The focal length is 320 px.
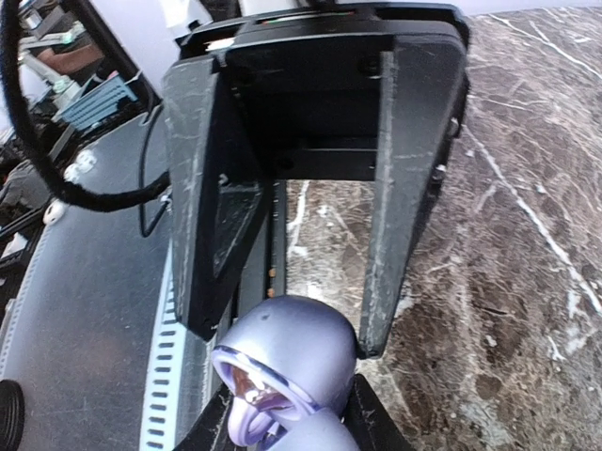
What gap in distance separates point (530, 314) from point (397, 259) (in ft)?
0.564

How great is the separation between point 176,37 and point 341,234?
0.250 meters

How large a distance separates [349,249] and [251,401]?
193 millimetres

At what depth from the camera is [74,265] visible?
37.5cm

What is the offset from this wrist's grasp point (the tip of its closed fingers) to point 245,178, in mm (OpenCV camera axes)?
(-18, -69, 25)

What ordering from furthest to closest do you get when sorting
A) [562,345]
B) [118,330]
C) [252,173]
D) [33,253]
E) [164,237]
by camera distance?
[33,253] → [164,237] → [118,330] → [562,345] → [252,173]

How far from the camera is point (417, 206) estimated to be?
0.211ft

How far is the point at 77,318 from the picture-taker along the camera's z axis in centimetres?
31.2

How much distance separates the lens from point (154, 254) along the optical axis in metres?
0.320

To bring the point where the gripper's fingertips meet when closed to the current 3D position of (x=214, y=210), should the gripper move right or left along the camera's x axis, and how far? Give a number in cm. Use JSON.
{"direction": "left", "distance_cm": 2.1}

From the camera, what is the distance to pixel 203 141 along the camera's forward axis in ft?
0.260

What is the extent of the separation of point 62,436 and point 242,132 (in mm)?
354

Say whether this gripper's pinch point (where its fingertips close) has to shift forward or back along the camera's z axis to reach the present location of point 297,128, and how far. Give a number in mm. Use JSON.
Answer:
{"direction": "forward", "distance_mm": 20}

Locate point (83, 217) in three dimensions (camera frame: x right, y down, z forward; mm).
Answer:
(-331, -14, 439)

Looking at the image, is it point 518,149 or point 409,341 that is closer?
point 409,341

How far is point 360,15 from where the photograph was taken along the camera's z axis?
0.266ft

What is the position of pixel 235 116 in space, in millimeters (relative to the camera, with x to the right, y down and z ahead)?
(-18, -35, 97)

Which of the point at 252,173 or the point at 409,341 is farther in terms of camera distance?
the point at 409,341

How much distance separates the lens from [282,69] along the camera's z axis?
8.9 centimetres

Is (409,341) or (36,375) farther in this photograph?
(36,375)

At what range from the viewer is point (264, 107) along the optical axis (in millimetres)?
106

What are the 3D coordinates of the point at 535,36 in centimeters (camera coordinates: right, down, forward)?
(34.8, -27.1, 31.2)

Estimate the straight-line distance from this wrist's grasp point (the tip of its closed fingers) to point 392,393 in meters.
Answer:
0.112

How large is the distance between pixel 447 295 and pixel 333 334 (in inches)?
6.51

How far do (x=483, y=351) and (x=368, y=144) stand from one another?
149mm

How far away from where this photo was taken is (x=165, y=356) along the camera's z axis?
24.3cm

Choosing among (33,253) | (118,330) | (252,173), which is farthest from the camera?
(33,253)
